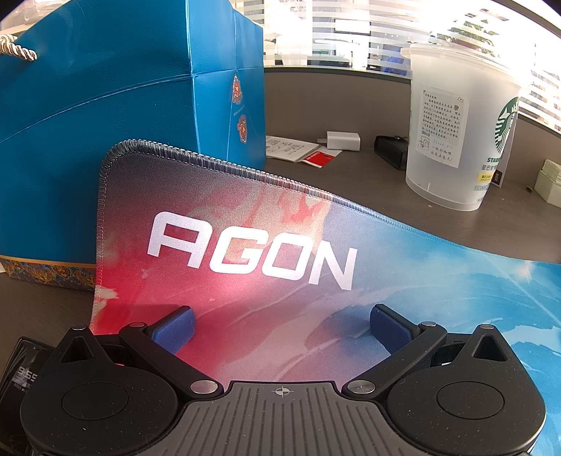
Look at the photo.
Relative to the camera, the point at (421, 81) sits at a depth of 22.7 cm.
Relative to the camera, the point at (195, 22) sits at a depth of 8.5 cm.
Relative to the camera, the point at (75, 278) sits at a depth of 16.4 cm.
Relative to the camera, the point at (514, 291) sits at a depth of 15.7 cm.
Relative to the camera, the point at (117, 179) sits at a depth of 10.1 cm.
